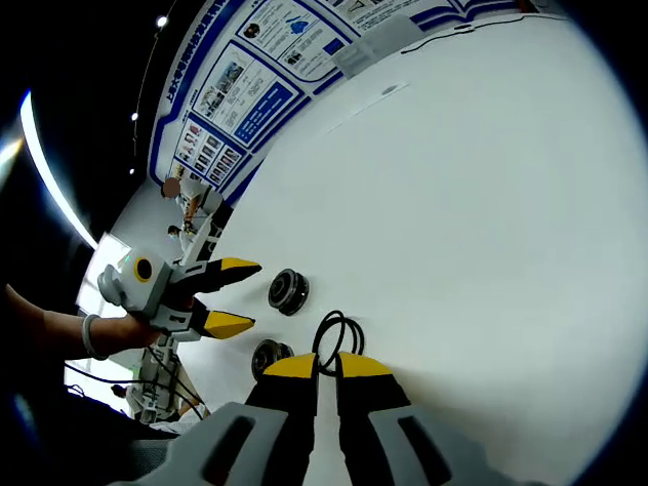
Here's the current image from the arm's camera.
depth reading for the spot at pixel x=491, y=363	0.067 m
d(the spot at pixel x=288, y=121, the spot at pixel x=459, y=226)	2.568 m
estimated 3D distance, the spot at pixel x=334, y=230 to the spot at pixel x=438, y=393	0.174 m
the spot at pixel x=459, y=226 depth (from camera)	0.121 m
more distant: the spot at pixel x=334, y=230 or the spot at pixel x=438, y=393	The spot at pixel x=334, y=230
